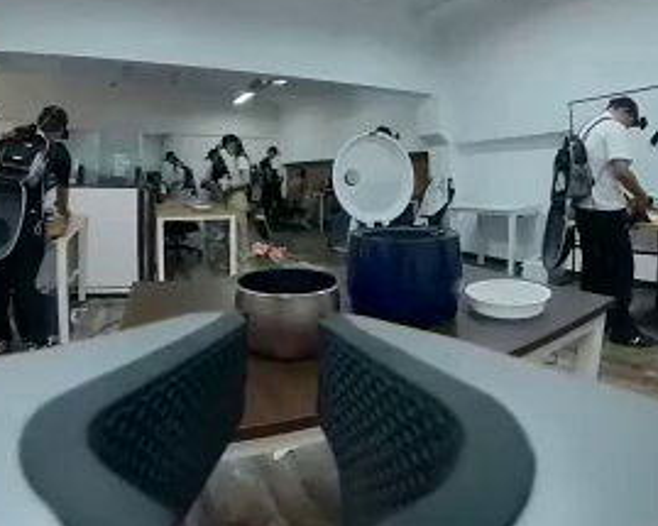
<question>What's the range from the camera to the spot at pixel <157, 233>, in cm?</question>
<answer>Looks like 312.3 cm.</answer>
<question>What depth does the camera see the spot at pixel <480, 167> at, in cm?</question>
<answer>Maybe 409.2 cm.</answer>
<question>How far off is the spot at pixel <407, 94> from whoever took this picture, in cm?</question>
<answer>Approximately 416.9 cm.</answer>
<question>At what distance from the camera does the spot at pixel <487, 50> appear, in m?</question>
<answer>3.530 m or so.</answer>
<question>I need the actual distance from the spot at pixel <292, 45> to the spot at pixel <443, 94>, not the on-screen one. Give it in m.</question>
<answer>Approximately 2.078 m.</answer>
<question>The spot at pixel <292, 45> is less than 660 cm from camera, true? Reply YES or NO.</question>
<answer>YES</answer>
